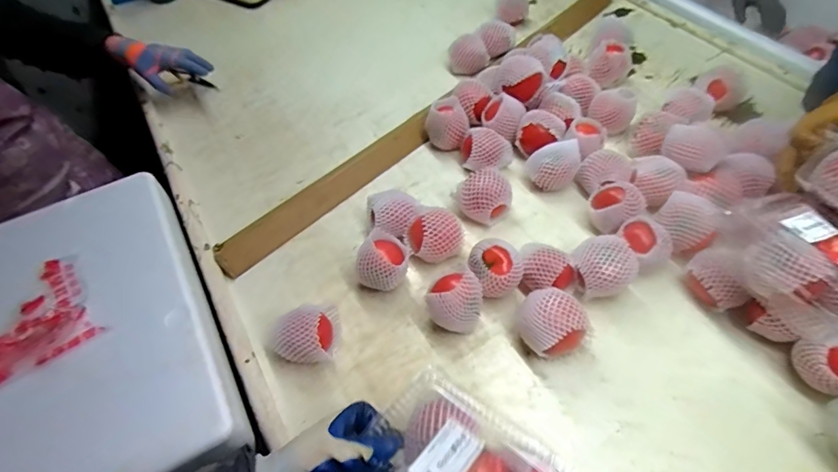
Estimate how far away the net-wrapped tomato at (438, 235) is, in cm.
70.7
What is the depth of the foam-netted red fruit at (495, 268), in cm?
67.1
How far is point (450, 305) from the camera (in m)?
0.600
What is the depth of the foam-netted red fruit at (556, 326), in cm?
61.7
